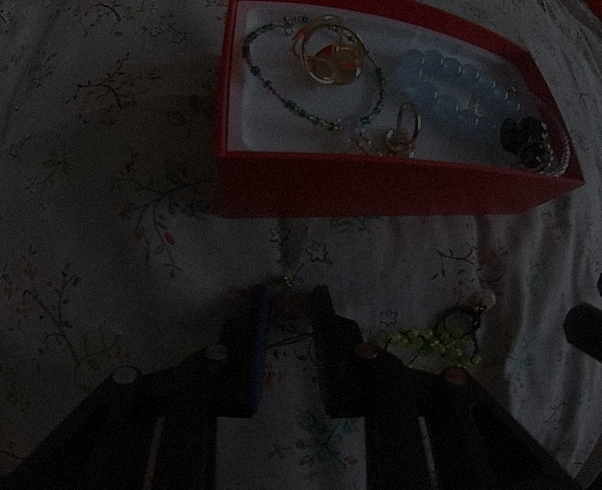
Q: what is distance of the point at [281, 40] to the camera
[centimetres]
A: 9.9 cm, roughly.
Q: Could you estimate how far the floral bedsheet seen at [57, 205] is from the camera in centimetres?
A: The floral bedsheet seen at [57, 205] sits about 11.1 cm away.
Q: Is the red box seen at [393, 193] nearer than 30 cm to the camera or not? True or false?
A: True.
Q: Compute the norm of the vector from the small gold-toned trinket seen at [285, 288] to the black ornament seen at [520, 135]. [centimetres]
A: Roughly 12.5 cm.
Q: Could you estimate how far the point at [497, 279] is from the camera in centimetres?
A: 14.5 cm or so.
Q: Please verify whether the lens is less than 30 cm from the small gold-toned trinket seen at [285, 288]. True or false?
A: True.
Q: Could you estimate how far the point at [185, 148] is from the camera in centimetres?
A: The point at [185, 148] sits about 12.1 cm away.
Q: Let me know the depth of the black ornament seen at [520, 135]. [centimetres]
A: Roughly 10.0 cm from the viewpoint.
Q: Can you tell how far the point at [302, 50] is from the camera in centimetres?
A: 8.8 cm or so.
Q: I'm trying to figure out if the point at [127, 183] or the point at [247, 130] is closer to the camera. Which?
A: The point at [247, 130], by the look of it.
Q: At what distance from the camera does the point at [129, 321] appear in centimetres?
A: The point at [129, 321] sits about 10.9 cm away.
